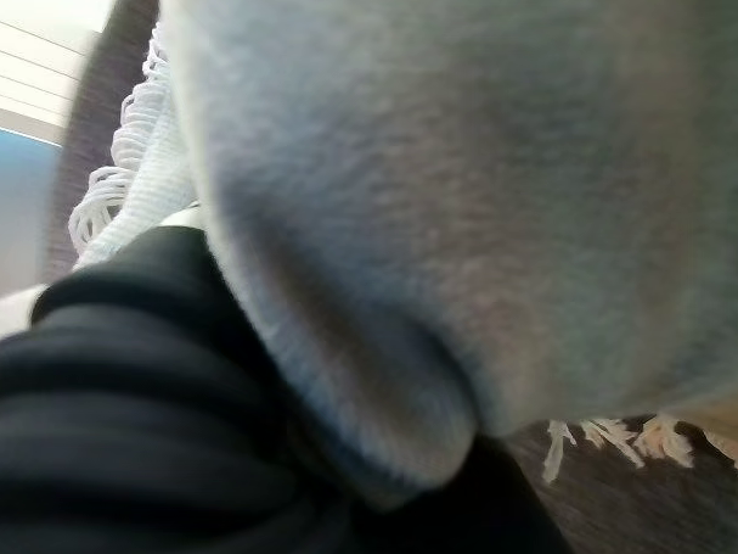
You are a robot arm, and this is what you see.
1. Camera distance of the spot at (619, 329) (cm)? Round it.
7
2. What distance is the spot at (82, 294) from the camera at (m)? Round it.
0.05
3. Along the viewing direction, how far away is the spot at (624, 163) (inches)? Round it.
2
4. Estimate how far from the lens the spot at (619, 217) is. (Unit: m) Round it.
0.06
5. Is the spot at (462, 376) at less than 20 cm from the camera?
Yep
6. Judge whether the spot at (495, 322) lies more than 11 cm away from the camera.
Nope
